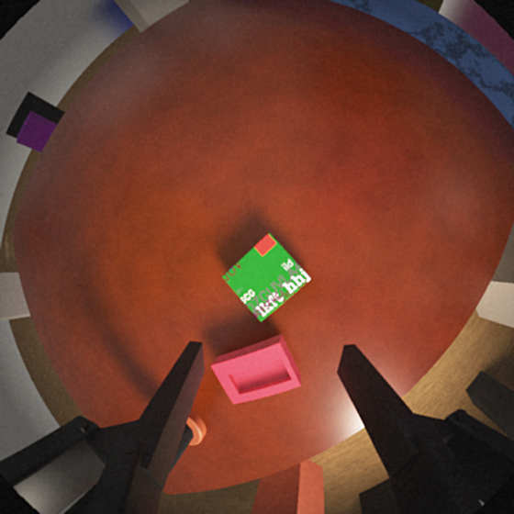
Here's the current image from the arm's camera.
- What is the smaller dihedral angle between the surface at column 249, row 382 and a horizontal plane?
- 0°
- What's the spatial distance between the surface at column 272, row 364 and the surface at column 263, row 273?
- 4 inches
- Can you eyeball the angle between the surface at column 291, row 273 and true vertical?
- 90°
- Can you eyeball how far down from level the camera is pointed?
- 79°
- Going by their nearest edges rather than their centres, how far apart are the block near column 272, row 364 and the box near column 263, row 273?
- 1 inch
